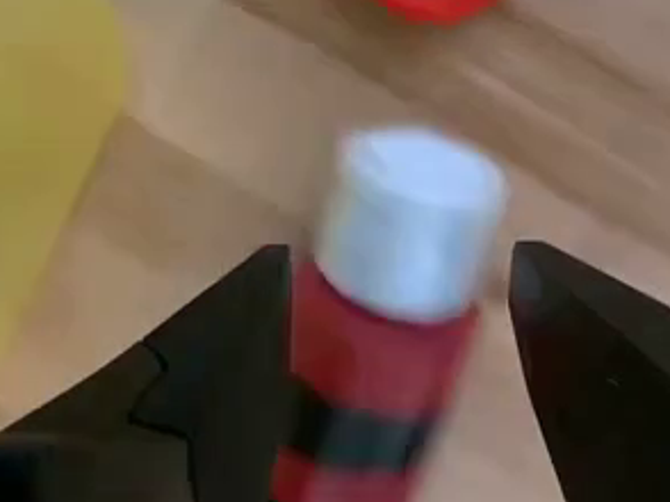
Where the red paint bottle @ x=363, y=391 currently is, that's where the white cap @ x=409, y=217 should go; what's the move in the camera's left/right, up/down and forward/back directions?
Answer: Left: 0.8 cm, down: 3.1 cm, forward: 0.6 cm.
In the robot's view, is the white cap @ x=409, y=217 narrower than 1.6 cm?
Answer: No.
